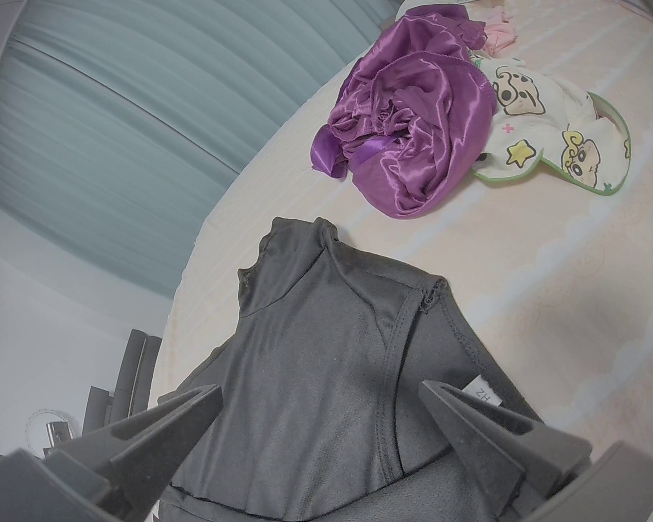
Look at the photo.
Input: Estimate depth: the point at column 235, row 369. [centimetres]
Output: Looks like 23.7 centimetres.
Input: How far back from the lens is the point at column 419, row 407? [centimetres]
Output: 10.8 centimetres from the camera.
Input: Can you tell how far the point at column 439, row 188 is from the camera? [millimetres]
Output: Maybe 155 millimetres.
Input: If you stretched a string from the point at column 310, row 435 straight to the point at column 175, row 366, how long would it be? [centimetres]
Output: Around 50.8 centimetres.
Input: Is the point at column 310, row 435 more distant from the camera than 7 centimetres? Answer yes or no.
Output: Yes.
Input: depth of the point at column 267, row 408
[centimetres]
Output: The camera is 17.8 centimetres from the point at column 267, row 408.
